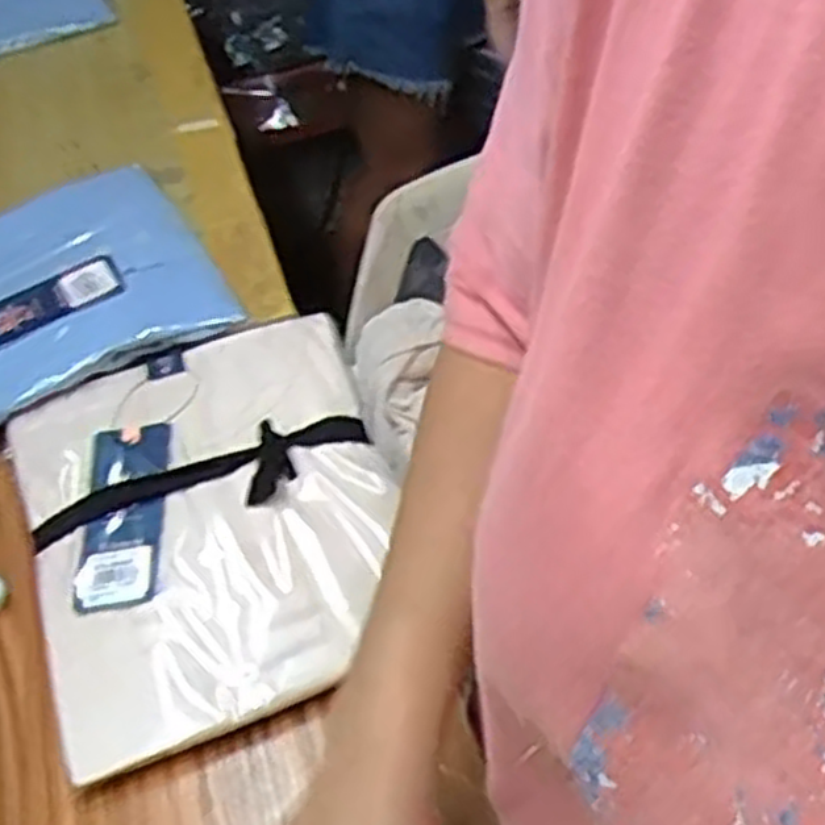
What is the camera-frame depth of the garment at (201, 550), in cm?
56.2
